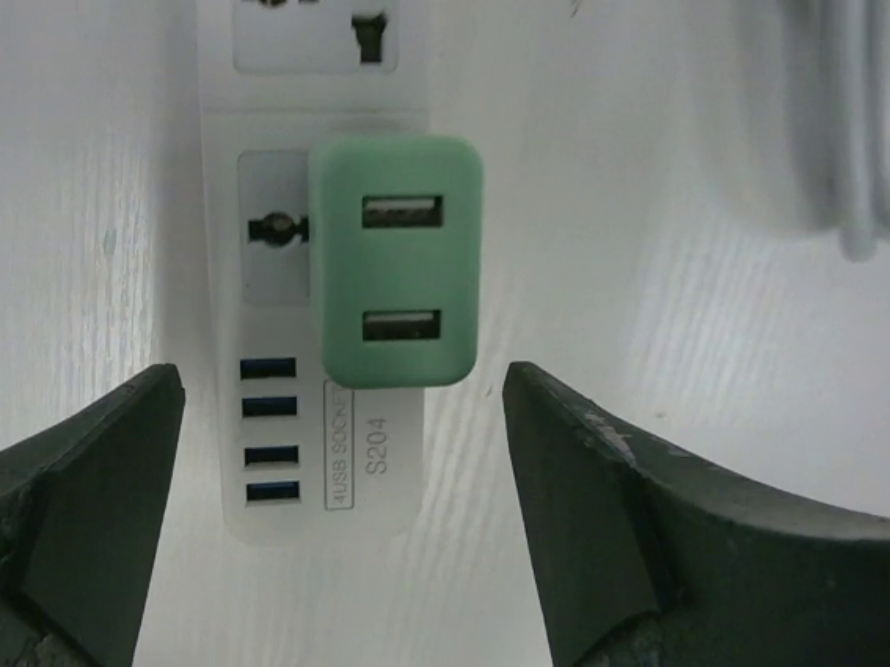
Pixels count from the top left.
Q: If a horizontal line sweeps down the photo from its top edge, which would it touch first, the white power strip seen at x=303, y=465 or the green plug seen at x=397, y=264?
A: The green plug.
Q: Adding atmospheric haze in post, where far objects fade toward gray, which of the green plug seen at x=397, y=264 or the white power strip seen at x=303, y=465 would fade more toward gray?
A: The white power strip.
